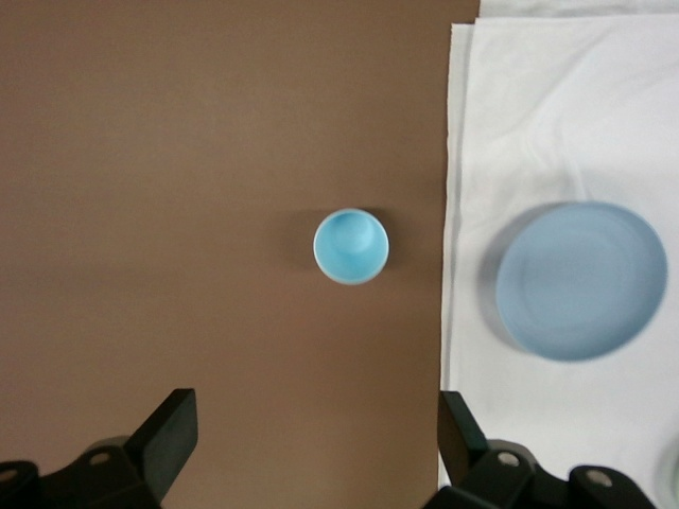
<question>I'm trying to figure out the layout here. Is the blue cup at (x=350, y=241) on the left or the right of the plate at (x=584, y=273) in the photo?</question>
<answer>Left.</answer>
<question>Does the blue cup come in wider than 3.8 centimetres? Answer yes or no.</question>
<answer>Yes.</answer>
